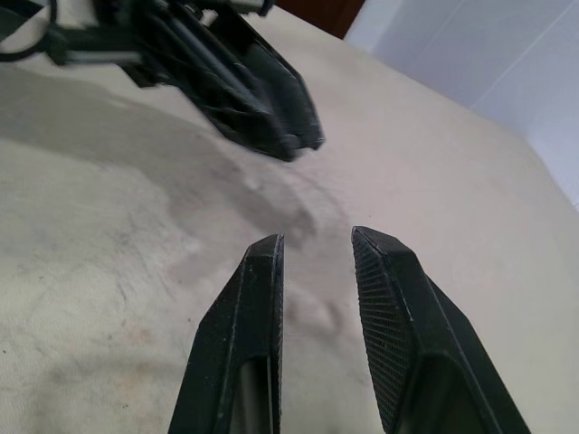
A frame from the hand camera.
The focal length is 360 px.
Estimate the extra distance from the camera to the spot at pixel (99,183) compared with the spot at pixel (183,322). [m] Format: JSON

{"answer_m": 0.033}

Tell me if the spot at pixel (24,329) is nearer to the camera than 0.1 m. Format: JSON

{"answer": false}

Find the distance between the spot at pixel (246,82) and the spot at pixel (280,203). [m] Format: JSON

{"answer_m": 0.138}

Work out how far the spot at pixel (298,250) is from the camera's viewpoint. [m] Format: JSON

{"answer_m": 0.241}

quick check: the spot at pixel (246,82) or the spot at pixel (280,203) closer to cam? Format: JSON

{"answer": "spot at pixel (246,82)"}

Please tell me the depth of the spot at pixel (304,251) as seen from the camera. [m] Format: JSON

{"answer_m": 0.241}

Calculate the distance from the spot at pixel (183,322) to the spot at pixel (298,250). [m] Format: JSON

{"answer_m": 0.091}

